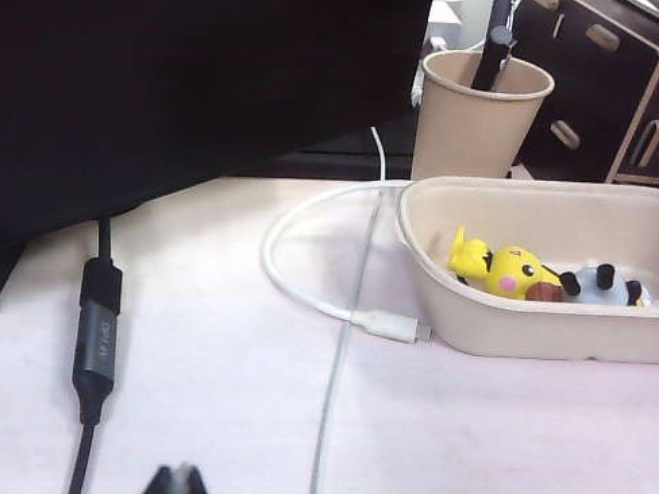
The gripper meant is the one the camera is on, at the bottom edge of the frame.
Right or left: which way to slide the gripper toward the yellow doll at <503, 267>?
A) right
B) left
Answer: A
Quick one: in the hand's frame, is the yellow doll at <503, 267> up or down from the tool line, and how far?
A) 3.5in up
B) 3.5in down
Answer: B
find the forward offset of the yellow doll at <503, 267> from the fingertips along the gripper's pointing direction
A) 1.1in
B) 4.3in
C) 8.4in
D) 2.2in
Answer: C
